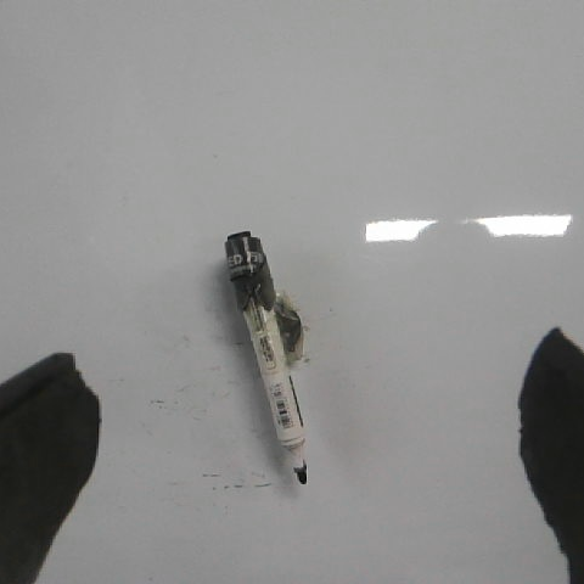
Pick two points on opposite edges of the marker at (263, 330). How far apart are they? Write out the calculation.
Physical size ≈ 14.3 cm
Edge pixels: (239, 232), (302, 483)
Size in pixels = √((302 - 239)² + (483 - 232)²) = 259 px
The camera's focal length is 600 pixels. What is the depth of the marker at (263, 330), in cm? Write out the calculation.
Distance from the camera = focal length · physical size / size in pixels = 600 · 14.3 / 259 = 33.1 cm
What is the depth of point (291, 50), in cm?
33.7
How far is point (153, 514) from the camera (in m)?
0.34
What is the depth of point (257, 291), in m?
0.31
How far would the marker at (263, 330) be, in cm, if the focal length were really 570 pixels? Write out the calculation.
Distance from the camera = focal length · physical size / size in pixels = 570 · 14.3 / 259 = 31.5 cm
